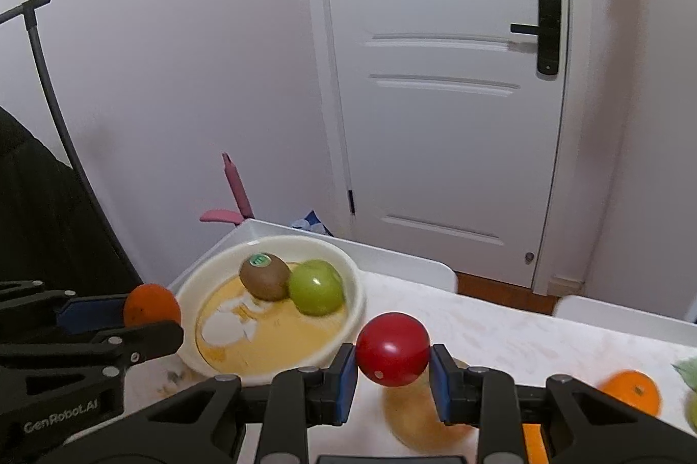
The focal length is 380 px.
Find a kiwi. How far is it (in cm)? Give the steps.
Position in the image: (264, 275)
Edge pixels: (263, 301), (266, 253)
Apparent size = √((266 − 263)² + (301 − 253)²) = 48 px
Physical size ≈ 5.0 cm
Distance = focal length × physical size / apparent size = 380 × 5.0 / 48 = 39.6 cm
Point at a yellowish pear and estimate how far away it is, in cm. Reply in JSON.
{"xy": [415, 429], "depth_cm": 23.1}
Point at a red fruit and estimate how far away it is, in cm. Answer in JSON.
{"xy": [393, 350], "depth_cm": 12.7}
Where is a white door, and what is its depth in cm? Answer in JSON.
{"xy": [450, 102], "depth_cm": 111.1}
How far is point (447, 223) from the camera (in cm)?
140.7
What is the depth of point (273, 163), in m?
1.143
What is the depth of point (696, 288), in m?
0.337
